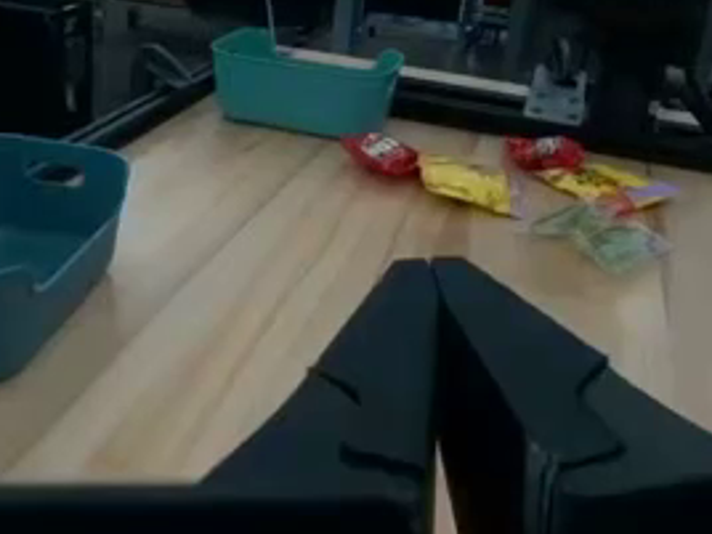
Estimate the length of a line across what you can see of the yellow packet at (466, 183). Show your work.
Real size ≈ 6.8 cm
Edges: (420, 172), (513, 195)
Size in the image = √((513 - 420)² + (195 - 172)²) = 96 px
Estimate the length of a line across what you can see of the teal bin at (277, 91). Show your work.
Real size ≈ 14.2 cm
Edges: (217, 71), (388, 98)
Size in the image = √((388 - 217)² + (98 - 71)²) = 173 px
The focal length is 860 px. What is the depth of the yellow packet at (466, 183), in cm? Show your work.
Distance from the camera = focal length × real size / size in the image = 860 × 6.8 / 96 = 60.9 cm
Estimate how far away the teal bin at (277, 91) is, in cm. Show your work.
Distance from the camera = focal length × real size / size in the image = 860 × 14.2 / 173 = 70.6 cm
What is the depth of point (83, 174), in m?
0.47
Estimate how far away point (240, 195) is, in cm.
58.1
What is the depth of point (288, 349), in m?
0.42
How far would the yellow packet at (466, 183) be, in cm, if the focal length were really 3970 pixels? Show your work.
Distance from the camera = focal length × real size / size in the image = 3970 × 6.8 / 96 = 281.2 cm
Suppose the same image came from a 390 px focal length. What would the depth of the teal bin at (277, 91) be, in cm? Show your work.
Distance from the camera = focal length × real size / size in the image = 390 × 14.2 / 173 = 32.0 cm
